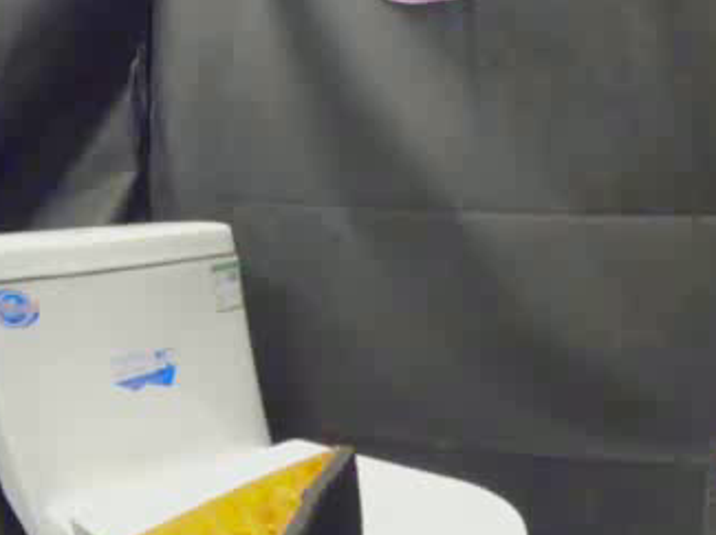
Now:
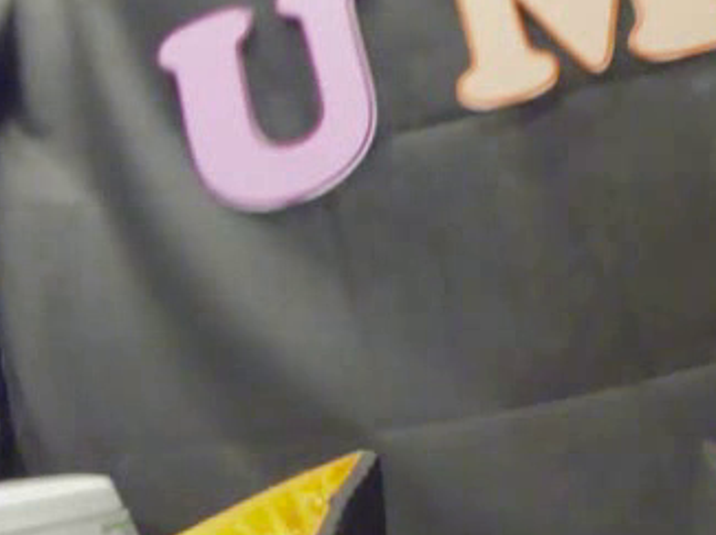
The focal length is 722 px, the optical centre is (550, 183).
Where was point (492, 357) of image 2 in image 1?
[576, 168]
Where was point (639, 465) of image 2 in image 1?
[681, 292]
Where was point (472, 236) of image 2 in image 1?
[585, 62]
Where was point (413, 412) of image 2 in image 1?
[500, 200]
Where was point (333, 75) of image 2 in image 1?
out of view
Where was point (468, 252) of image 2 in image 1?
[578, 74]
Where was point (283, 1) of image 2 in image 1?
out of view
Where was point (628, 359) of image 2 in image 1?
[690, 194]
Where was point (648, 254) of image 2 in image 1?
out of view
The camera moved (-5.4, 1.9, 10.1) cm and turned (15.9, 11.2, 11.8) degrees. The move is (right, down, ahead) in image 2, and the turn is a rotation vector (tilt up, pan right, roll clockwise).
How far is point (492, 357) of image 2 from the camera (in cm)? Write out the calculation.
Same point in image 1: (576, 168)
Lens distortion: too large to triangulate
Estimated depth ≈ 71.8 cm
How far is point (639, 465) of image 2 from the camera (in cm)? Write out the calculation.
Same point in image 1: (681, 292)
Lens distortion: too large to triangulate
Estimated depth ≈ 67.6 cm
